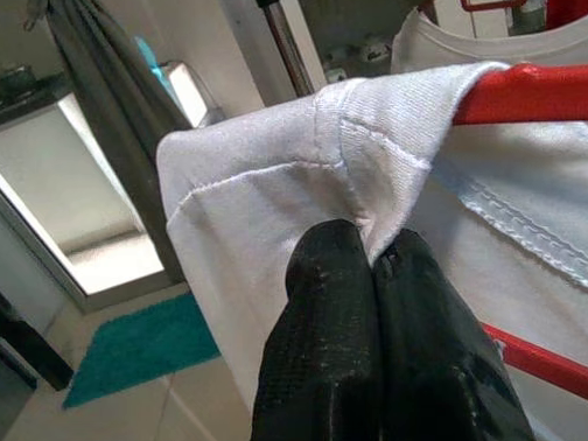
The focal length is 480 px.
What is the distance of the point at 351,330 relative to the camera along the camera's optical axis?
6.3 centimetres

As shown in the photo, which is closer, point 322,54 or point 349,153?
point 349,153

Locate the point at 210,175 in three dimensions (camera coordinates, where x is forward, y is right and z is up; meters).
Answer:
(0.115, -0.020, 0.011)

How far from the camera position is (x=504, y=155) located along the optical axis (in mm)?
91

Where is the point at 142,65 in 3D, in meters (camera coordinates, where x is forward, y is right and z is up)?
(1.152, -0.360, 0.371)

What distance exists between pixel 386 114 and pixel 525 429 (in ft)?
0.175

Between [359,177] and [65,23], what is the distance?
1198mm

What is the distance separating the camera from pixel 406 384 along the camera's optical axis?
61mm

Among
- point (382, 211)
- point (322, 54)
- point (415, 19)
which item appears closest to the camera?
point (382, 211)

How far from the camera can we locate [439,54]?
52.1cm

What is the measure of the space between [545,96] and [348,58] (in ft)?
3.120

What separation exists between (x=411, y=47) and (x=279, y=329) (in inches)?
21.62

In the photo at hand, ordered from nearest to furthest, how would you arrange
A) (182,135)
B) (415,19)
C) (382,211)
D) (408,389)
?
(408,389), (382,211), (182,135), (415,19)

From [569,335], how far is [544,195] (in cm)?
3.3

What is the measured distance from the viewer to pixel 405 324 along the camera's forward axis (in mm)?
66

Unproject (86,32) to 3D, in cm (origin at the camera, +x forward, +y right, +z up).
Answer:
(109.7, -46.9, 42.9)

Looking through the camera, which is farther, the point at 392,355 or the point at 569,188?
the point at 569,188

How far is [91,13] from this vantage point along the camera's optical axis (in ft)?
3.567

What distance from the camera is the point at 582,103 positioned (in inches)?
2.78

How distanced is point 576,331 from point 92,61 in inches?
48.13

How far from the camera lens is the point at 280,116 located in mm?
102

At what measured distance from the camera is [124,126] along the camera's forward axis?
47.19 inches

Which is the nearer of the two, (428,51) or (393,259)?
(393,259)
